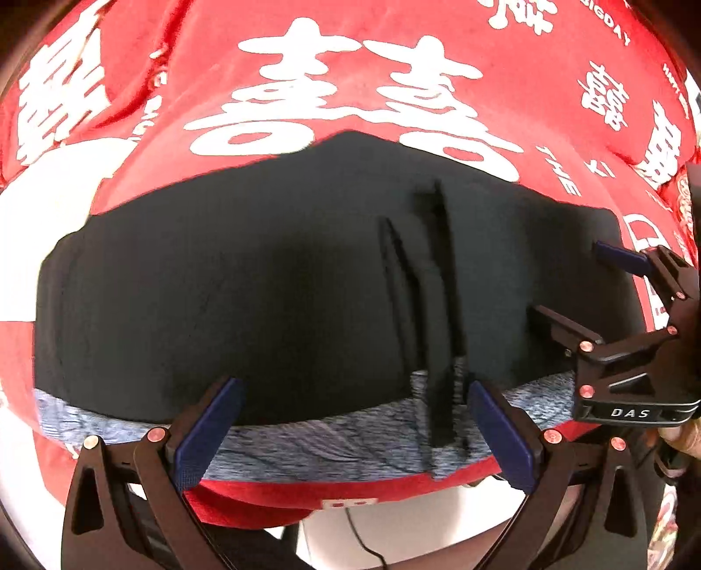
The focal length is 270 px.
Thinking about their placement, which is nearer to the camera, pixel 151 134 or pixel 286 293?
pixel 286 293

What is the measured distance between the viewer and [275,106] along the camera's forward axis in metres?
0.239

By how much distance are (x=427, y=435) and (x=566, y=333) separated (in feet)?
0.303

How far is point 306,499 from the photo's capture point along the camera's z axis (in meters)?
0.104

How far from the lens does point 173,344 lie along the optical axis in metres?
0.116

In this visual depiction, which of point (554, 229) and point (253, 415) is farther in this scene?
point (554, 229)

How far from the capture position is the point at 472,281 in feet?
0.430

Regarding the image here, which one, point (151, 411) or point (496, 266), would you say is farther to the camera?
point (496, 266)

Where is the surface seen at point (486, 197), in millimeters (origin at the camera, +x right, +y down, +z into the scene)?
(88, -66, 153)

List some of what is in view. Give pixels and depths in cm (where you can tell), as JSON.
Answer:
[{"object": "red blanket", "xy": [359, 65]}, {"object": "black pants", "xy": [271, 279], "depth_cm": 13.0}]

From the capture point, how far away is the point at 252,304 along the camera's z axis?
12.6 cm

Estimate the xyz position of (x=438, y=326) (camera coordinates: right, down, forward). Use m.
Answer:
(0.041, 0.013, 0.124)

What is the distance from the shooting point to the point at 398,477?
10.8 cm

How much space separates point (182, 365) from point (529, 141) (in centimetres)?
44.2

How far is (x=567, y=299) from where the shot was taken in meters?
0.141

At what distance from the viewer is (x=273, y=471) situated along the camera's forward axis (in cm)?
10.0

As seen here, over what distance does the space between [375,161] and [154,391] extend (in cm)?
18.7

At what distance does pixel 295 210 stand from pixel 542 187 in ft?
0.832
